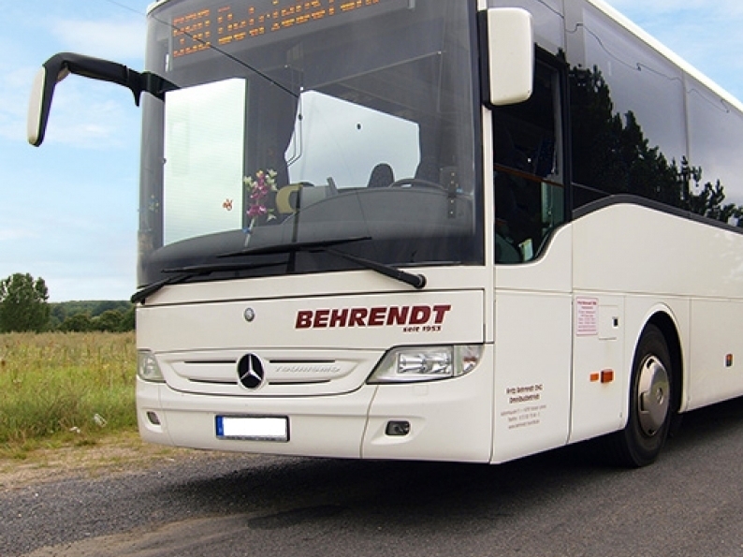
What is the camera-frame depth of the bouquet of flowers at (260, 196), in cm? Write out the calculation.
Edges: (259, 169), (263, 224)
True size across the line of sight ≈ 31.7 cm
Apparent size = √((263 − 259)² + (224 − 169)²) = 55 px
Focal length ≈ 1020 px
Depth = focal length × true size ÷ apparent size = 1020 × 31.7 ÷ 55 = 587.9 cm
